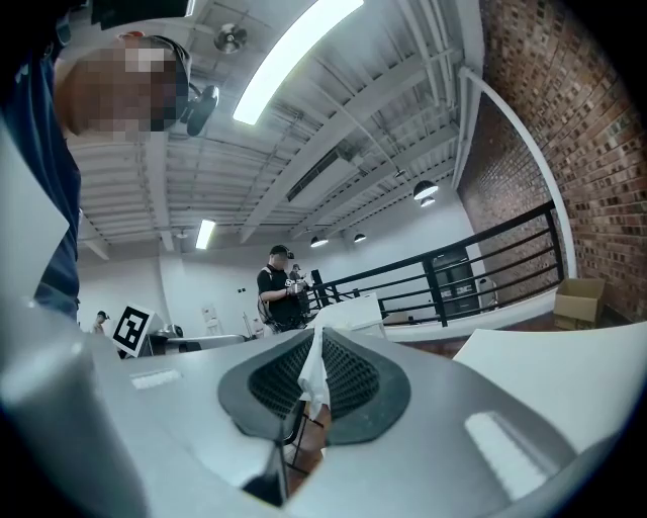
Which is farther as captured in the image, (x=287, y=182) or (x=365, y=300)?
(x=287, y=182)

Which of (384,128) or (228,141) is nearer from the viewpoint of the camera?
(228,141)

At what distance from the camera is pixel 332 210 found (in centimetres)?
369.8

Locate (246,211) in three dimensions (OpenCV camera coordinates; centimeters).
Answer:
(-161.9, -90.5, 298.5)

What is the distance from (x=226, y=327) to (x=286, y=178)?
3.493 meters

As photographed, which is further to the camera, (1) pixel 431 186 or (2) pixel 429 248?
(2) pixel 429 248

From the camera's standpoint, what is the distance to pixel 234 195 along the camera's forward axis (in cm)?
236.6

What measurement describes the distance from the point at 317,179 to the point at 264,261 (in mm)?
2874

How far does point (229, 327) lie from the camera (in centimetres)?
313.8

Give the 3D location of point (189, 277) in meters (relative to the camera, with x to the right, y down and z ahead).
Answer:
(-2.992, 0.521, 2.784)

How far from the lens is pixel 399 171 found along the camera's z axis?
92.20 inches

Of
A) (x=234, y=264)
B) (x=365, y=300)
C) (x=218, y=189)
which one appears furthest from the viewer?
(x=234, y=264)

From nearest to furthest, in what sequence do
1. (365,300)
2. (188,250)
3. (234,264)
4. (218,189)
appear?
(365,300)
(218,189)
(188,250)
(234,264)

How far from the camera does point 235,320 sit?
10.766 ft

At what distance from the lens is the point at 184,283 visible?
105.19 inches

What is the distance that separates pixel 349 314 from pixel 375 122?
97.52 inches

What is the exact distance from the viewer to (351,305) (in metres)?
1.378

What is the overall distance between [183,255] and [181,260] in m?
0.125

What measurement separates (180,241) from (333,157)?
3.634 meters

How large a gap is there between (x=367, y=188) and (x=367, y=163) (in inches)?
21.34

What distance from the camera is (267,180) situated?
233.3 cm

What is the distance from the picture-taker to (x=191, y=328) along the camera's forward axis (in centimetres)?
252.1

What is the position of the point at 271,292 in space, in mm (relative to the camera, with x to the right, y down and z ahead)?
(-496, 372, 1418)
